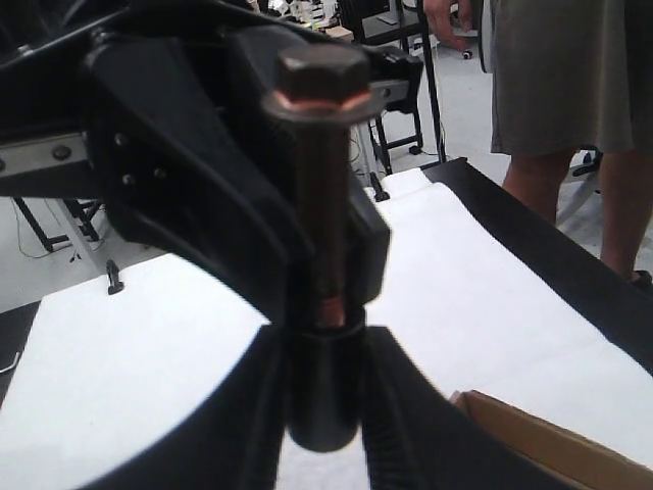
Figure out whether the spot at pixel (87, 41) or the spot at pixel (367, 372) is nearer the camera.
the spot at pixel (367, 372)
If you measured straight from the spot at pixel (87, 41) to the sleeve at (323, 393) with a ruler, what would you get? No need to be exact.
approx. 102 millimetres
Checking: how far is the sleeve at (323, 393) from my camera right now? No need to be exact.
approx. 106 millimetres
What's the z-distance of the spot at pixel (499, 459) from the camera? No need to be exact.
approx. 68 millimetres
Say the depth of the spot at pixel (490, 187). No need to be exact.
approx. 705 millimetres
Is the spot at pixel (323, 381) nearer than 200 millimetres to the camera or not? Answer yes or no.
yes
what is distance of the spot at pixel (318, 402) to the camera
No need to be exact.
approx. 108 millimetres
